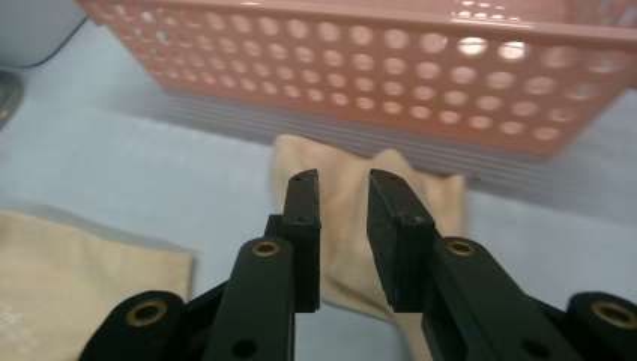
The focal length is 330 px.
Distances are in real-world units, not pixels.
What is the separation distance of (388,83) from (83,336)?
20.8 centimetres

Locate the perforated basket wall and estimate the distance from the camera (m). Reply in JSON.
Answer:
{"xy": [391, 74], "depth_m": 0.157}

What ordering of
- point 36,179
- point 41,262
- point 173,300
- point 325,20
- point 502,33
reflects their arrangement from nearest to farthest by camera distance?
point 173,300 < point 502,33 < point 325,20 < point 41,262 < point 36,179

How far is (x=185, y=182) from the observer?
20.7 centimetres

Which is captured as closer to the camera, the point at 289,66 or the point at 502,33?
the point at 502,33

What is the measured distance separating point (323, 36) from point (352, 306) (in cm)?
12.8

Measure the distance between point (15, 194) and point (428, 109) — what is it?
0.908ft

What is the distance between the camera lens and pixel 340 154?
7.53 inches

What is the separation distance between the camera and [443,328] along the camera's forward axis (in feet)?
0.23

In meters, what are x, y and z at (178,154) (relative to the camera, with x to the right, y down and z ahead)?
(-0.093, -0.018, 0.218)

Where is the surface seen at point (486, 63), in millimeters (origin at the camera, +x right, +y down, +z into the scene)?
(70, -48, 134)

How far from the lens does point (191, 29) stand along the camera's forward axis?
0.17m

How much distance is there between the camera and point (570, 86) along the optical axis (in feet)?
0.43

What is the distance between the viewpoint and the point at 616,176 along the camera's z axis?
0.548ft

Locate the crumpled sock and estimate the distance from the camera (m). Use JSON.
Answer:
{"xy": [338, 181], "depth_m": 0.183}

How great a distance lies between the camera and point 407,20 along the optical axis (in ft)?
0.41

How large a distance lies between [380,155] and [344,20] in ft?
0.25

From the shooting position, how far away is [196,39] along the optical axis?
7.16 inches

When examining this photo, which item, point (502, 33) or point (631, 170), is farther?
point (631, 170)
